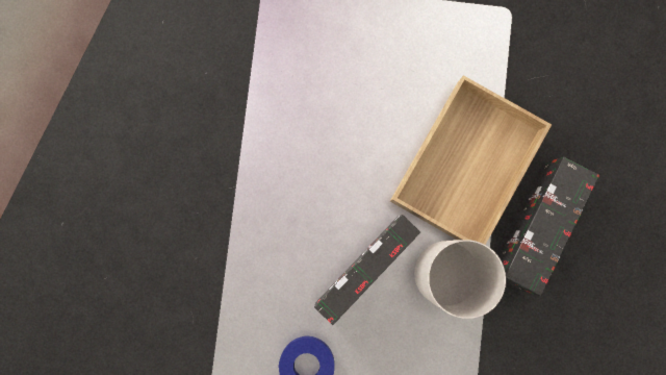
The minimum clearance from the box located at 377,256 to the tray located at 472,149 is 12 mm.
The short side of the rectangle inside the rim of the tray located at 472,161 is 114 mm.
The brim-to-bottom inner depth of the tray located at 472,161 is 34 mm.
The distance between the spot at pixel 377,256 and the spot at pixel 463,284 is 132 mm.
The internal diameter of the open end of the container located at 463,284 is 80 mm.
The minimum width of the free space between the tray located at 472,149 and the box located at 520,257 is 26 mm.
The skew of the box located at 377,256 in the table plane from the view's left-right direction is 46 degrees.
